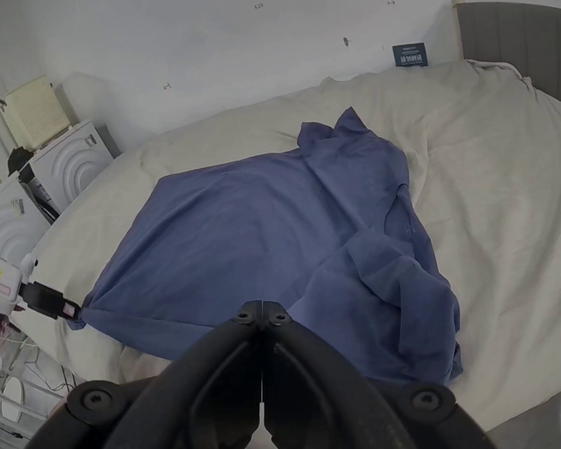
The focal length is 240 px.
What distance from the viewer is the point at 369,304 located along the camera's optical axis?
22.5cm

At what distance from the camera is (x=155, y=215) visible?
0.501 m

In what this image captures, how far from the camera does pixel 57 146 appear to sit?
35.17 inches

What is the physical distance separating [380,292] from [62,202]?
148.0 centimetres

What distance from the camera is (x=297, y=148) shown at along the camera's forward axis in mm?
521

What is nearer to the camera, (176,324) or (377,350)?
(377,350)

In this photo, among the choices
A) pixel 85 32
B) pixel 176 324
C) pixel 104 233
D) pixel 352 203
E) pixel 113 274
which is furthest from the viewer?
pixel 85 32

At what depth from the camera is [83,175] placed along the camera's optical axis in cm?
107.8

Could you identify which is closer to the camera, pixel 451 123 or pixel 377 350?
pixel 377 350

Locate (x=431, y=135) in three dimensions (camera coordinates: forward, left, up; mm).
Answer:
(395, -308, 168)

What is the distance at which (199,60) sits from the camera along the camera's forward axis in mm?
985

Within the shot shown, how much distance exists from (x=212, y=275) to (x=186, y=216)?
0.586 feet

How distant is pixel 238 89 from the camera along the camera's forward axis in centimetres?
108.3

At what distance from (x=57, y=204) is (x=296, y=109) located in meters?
1.308

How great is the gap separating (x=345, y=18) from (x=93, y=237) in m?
1.310

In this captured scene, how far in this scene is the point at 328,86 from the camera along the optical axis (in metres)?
0.878

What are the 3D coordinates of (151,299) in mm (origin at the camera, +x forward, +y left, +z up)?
(321, 195, -121)

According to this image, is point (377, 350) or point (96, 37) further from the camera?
point (96, 37)

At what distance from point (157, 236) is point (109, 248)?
0.165 metres

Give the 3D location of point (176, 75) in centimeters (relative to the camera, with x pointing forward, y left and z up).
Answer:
(104.1, 56.5, 81.0)

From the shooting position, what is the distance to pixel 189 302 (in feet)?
0.991

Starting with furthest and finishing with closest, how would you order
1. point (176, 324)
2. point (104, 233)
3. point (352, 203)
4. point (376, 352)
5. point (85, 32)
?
point (85, 32), point (104, 233), point (352, 203), point (176, 324), point (376, 352)

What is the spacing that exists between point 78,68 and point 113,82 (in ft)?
1.180
